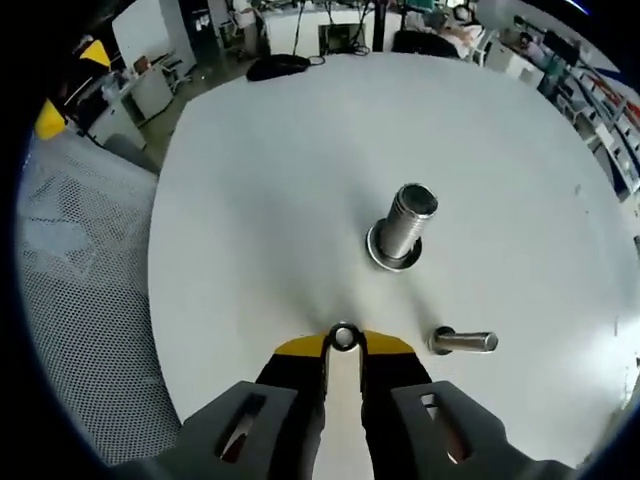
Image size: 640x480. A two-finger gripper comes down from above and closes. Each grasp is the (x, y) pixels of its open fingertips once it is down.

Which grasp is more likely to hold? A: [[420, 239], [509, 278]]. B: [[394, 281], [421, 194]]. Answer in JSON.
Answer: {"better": "B", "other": "finger_hits_object"}

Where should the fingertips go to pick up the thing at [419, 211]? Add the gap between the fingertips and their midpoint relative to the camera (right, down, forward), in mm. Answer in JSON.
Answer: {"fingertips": [[361, 244], [435, 219]], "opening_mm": 47, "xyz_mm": [35, -5, 110]}

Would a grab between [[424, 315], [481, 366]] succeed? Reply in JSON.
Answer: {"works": true}

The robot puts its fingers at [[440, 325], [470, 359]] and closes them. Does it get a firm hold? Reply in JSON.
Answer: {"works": true}

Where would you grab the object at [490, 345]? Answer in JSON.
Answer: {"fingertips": [[449, 317], [468, 360]]}

